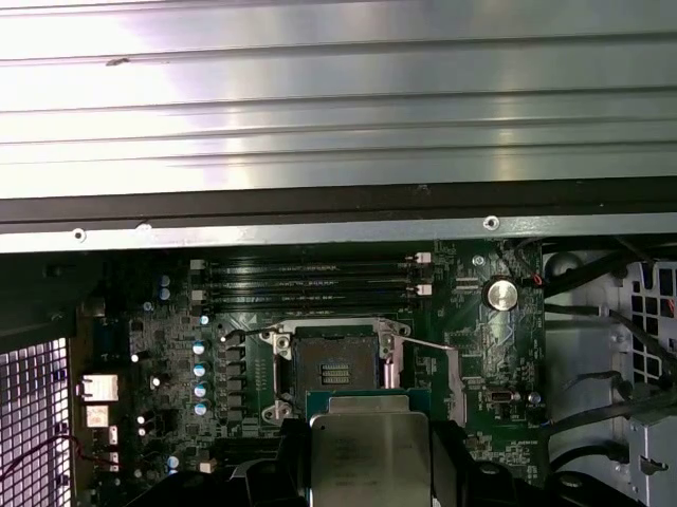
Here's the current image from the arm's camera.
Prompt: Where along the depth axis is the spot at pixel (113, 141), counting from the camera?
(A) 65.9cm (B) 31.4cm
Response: B

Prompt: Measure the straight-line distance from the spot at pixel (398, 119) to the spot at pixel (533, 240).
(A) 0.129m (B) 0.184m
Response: A

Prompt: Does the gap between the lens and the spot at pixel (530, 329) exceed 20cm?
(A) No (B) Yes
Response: B

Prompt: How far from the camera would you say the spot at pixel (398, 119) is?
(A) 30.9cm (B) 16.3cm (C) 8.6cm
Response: A

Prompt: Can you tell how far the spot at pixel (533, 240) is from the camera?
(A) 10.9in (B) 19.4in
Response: A

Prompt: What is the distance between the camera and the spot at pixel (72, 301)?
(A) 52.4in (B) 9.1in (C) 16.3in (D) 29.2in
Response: B

